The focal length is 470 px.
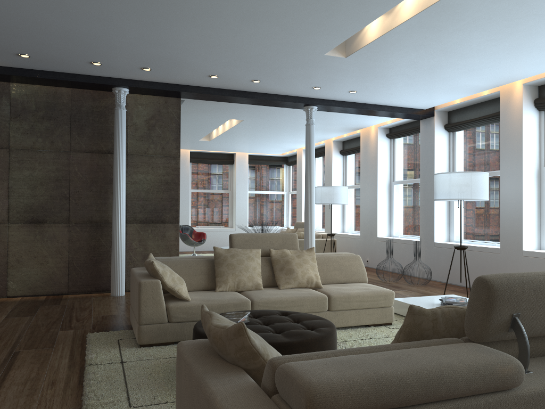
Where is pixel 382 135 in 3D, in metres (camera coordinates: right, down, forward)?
(2.34, -1.47, 10.04)

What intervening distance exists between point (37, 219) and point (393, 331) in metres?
4.89

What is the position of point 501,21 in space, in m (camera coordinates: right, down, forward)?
(2.17, -1.73, 4.47)

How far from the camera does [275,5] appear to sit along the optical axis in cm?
416

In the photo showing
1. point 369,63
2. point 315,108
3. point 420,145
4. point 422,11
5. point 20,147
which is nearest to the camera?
point 422,11

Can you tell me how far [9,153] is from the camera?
6.36 metres

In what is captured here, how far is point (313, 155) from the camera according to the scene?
7.64 meters

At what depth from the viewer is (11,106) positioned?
20.9 feet

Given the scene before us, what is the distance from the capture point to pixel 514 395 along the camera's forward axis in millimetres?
1551

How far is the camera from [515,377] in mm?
1544

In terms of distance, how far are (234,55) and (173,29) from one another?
0.94m

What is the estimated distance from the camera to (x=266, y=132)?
1080 cm

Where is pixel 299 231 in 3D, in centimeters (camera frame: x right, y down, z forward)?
(66, 66, 1134)

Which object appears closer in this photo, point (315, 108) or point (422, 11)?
point (422, 11)

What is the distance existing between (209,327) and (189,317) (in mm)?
2345

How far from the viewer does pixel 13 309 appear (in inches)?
221

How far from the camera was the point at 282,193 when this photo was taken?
15406mm

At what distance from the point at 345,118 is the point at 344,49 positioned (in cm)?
360

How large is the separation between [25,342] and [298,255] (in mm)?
2717

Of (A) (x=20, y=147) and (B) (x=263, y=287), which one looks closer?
(B) (x=263, y=287)

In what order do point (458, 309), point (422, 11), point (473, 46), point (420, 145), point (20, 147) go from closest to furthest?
point (458, 309), point (422, 11), point (473, 46), point (20, 147), point (420, 145)

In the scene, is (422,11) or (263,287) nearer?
(422,11)

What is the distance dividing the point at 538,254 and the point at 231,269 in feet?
14.1
